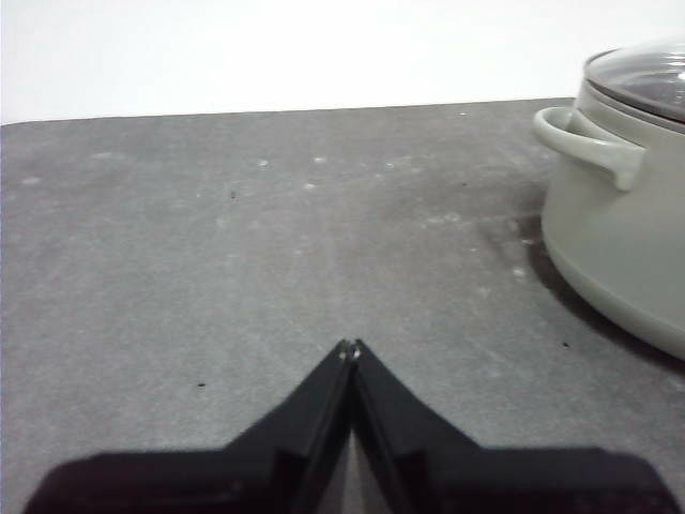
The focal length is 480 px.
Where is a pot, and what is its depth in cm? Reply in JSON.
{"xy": [621, 236], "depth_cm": 26.7}
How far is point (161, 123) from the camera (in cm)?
66.5
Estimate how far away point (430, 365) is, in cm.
28.5
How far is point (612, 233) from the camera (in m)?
0.27
